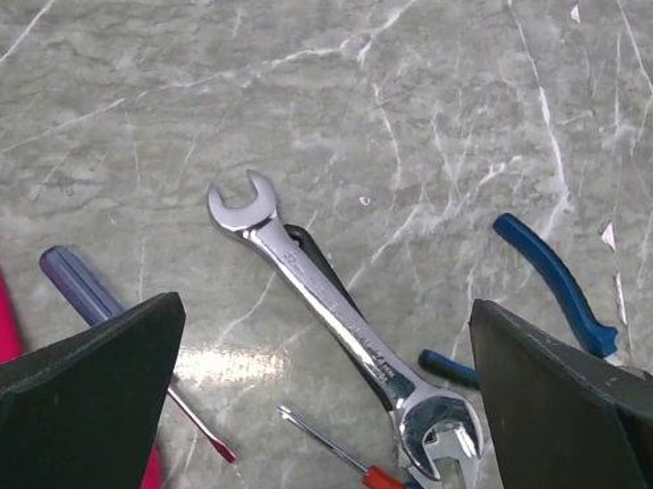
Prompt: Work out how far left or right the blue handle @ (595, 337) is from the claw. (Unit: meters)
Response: Right 0.161 m.

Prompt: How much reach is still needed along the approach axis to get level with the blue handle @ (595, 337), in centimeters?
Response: 8.2 cm.

